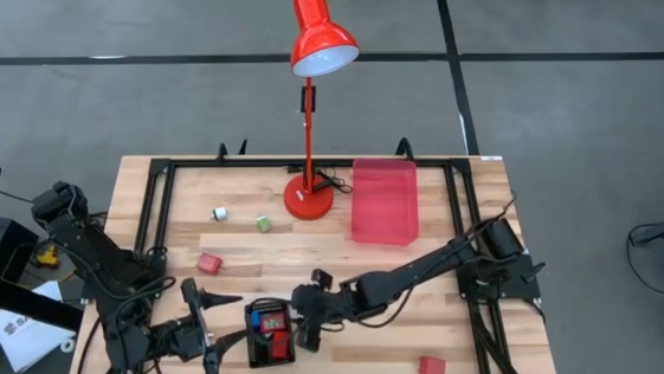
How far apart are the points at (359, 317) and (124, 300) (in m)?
0.42
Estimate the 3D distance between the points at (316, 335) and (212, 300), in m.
0.27
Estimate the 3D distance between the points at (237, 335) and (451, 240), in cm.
41.8
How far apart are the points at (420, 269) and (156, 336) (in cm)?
47.5
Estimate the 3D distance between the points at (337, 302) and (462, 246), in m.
0.24
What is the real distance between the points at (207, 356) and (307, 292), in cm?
24.1
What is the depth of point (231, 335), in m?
0.69
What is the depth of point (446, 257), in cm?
66.3
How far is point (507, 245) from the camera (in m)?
0.66
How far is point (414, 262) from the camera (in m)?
0.69
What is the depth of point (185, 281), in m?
0.64
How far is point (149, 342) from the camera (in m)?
0.59
